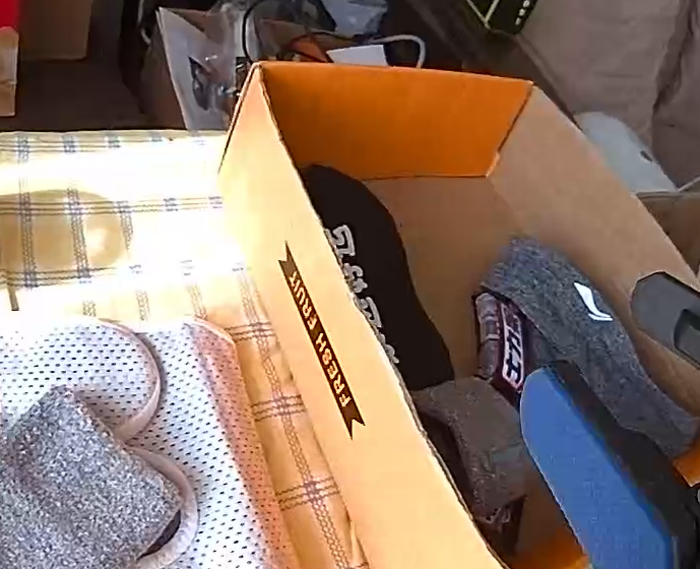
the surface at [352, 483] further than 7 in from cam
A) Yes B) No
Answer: A) Yes
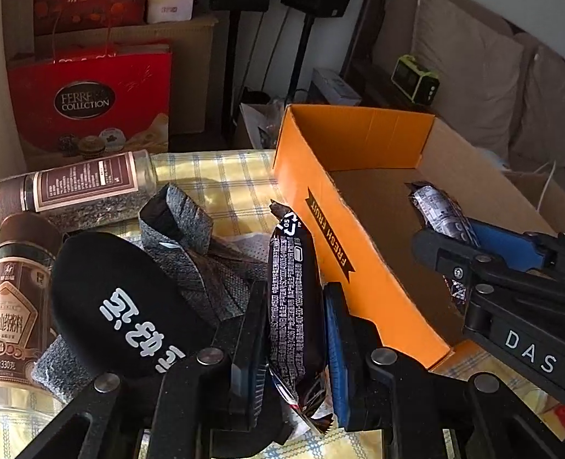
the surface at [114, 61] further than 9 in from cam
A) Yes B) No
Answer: A) Yes
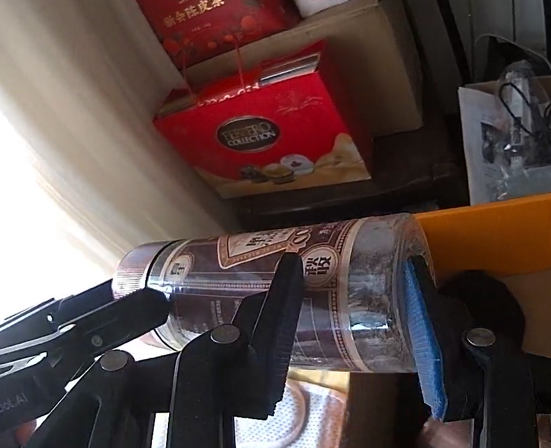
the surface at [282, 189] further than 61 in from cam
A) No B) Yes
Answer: A) No
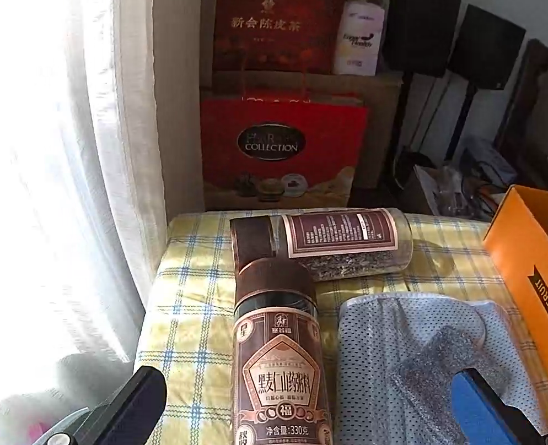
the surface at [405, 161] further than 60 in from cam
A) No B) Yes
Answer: A) No
